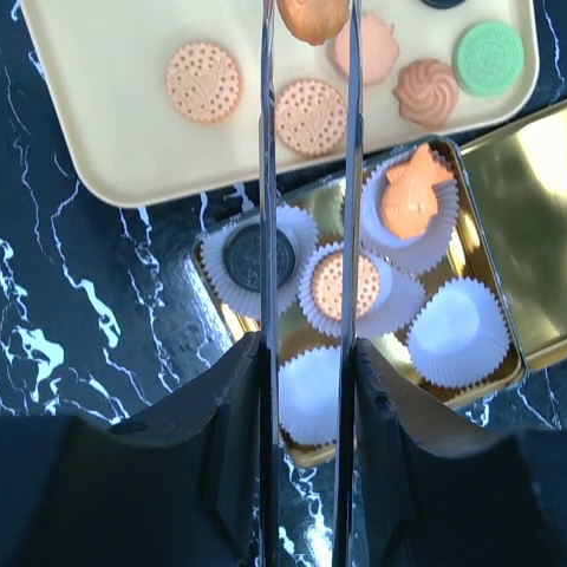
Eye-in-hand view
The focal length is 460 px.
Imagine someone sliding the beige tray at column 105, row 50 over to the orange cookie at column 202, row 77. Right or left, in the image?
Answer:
right
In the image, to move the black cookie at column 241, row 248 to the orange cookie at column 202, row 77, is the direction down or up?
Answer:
up
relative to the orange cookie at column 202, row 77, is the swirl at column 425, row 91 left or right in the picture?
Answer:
right
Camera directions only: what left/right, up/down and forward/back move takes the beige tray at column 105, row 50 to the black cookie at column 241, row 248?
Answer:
8.4 cm to the right / 12.4 cm down / 1.7 cm forward
